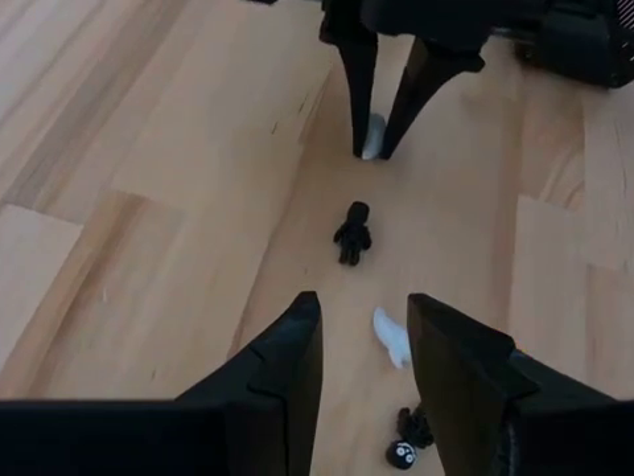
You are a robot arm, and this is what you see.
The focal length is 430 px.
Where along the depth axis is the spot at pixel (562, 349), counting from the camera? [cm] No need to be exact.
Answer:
23 cm
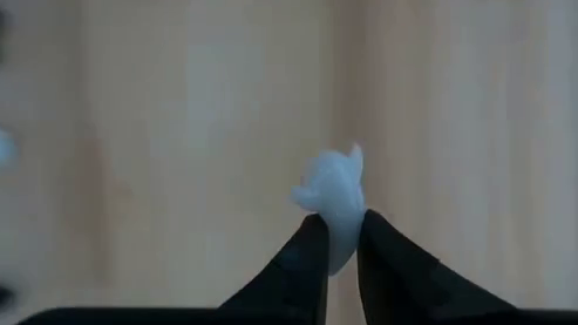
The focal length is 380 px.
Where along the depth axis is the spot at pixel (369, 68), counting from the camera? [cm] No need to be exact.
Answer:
20 cm
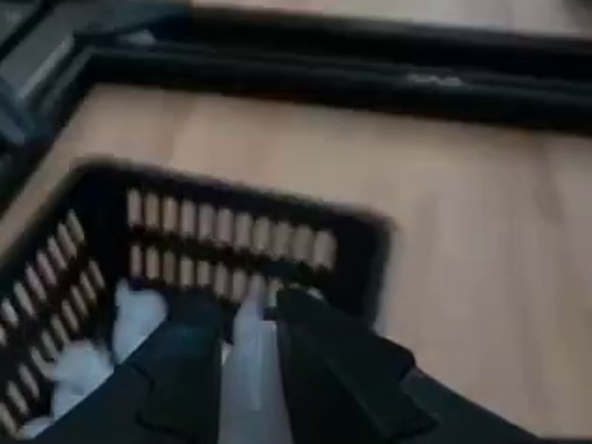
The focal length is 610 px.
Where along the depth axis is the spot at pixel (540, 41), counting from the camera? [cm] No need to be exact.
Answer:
40 cm
